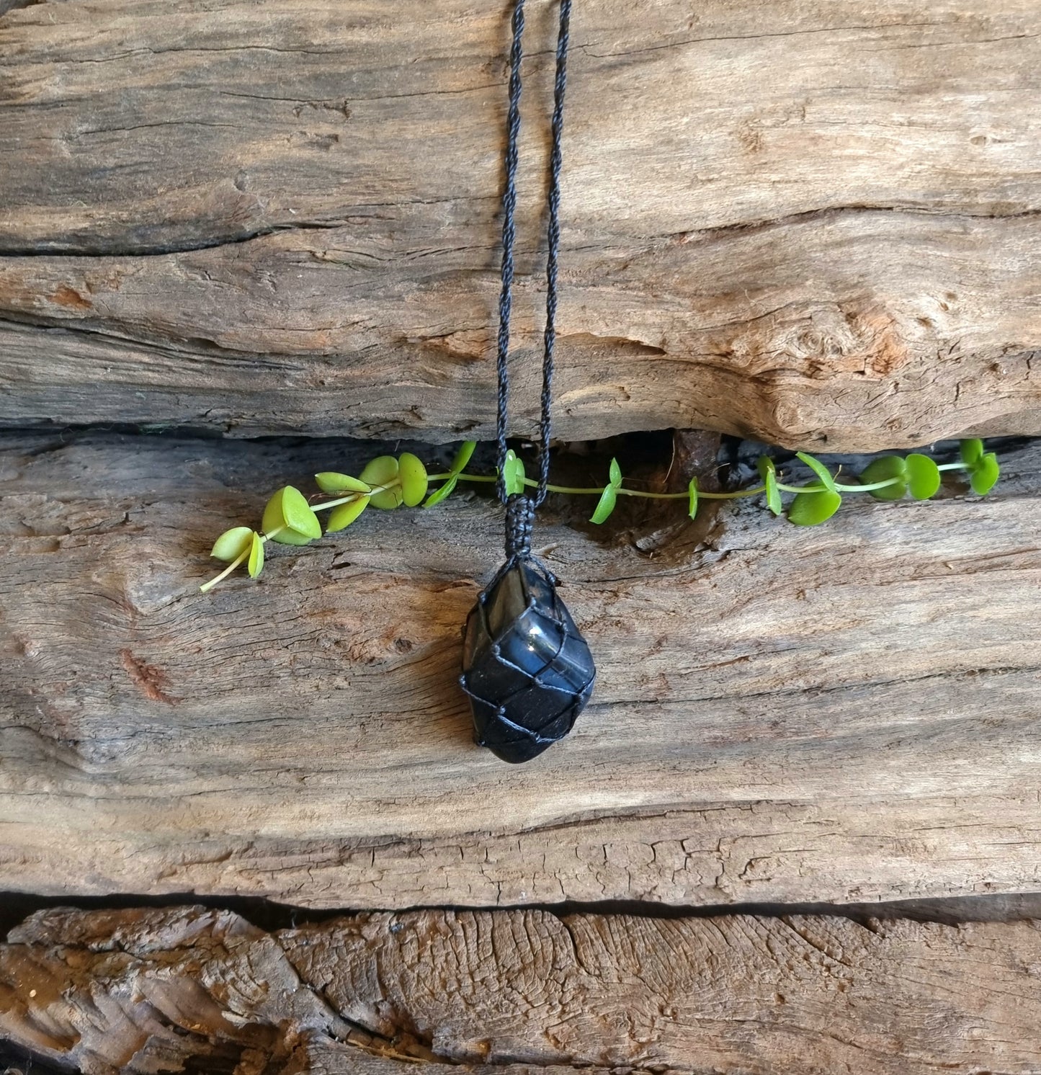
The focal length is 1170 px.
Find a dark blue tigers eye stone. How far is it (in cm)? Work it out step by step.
Location: (524, 664)
Edge pixels: (521, 559), (526, 759)
Size in the image = √((526 - 521)² + (759 - 559)²) = 200 px
True size ≈ 3.5 cm
Depth = focal length × true size / size in the image = 1170 × 3.5 / 200 = 20.5 cm
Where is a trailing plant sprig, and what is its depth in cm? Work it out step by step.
Location: (415, 487)
Edge pixels: (216, 541), (996, 471)
Size in the image = √((996 - 216)² + (541 - 471)²) = 783 px
True size ≈ 14.3 cm
Depth = focal length × true size / size in the image = 1170 × 14.3 / 783 = 21.4 cm
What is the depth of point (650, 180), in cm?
19.4
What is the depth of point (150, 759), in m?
0.227
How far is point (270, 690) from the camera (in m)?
0.218
